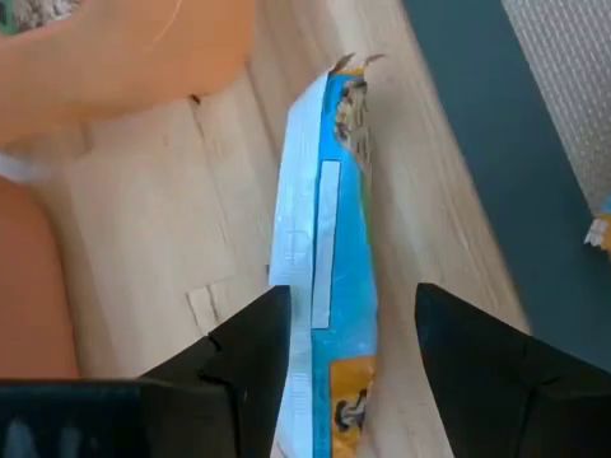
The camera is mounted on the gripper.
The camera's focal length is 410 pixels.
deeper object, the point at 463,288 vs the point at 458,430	the point at 463,288
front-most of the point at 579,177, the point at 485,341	the point at 485,341
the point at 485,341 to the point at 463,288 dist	5 centimeters
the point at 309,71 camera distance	14 centimeters
